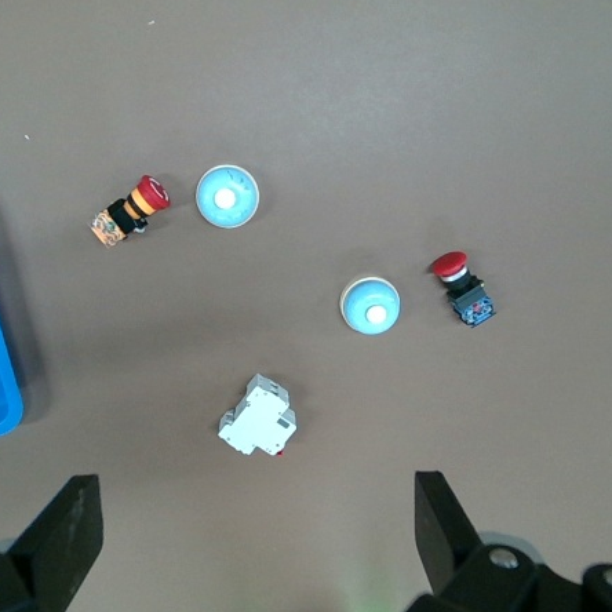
Input: Can I get the width of the white circuit breaker? (in millimetres)
Output: 65mm
Input: Tell me the distance from the camera to the white circuit breaker. (in millimetres)
Output: 579mm
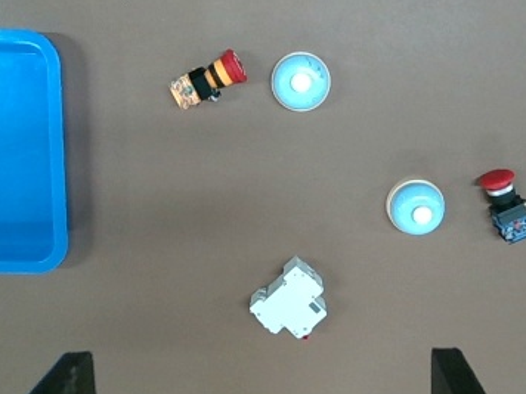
Input: Tell me the distance from the camera to the white circuit breaker. (in millimetres)
Output: 632mm
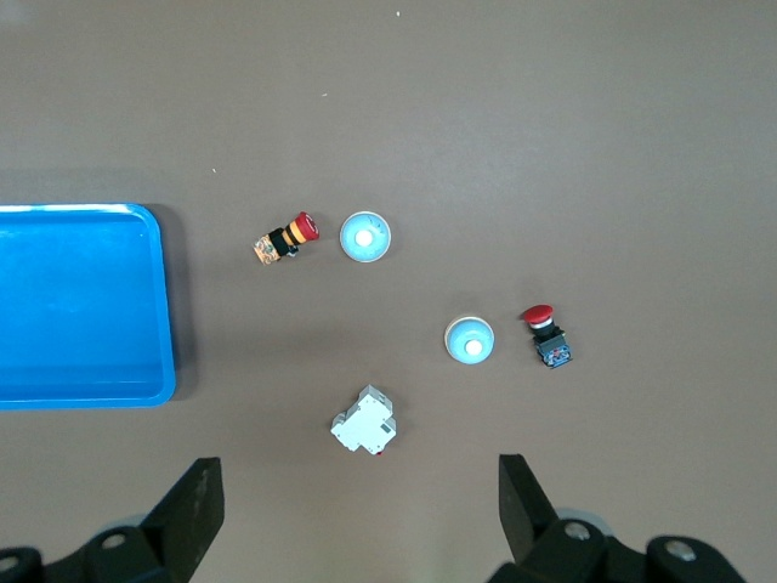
Input: Tell me the distance from the camera to the white circuit breaker. (in millimetres)
Output: 612mm
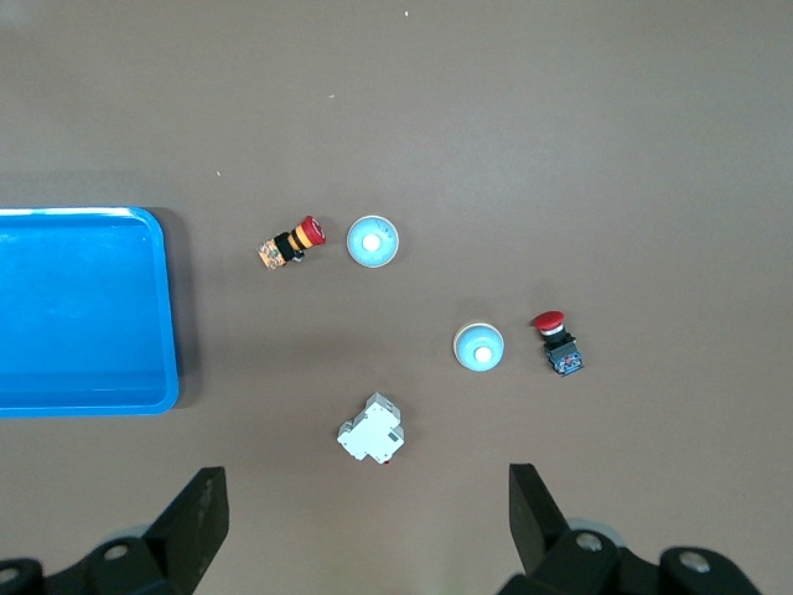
Input: Tell me the distance from the camera to the blue tray at (87, 329). (in millimetres)
Output: 619mm
